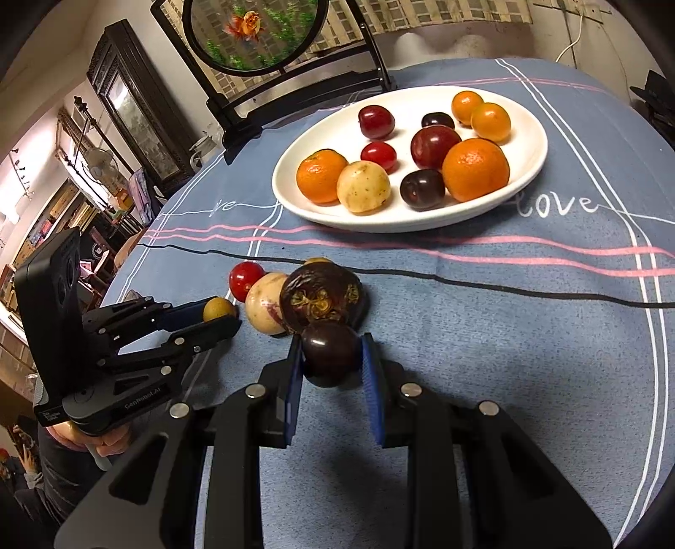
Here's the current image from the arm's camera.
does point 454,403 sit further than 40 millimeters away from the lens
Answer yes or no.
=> yes
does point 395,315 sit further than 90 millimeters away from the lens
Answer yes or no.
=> yes
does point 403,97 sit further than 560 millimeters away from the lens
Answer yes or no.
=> no
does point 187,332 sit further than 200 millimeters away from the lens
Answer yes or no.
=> no
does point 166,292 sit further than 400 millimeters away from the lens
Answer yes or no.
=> no
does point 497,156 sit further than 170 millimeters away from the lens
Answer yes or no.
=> no
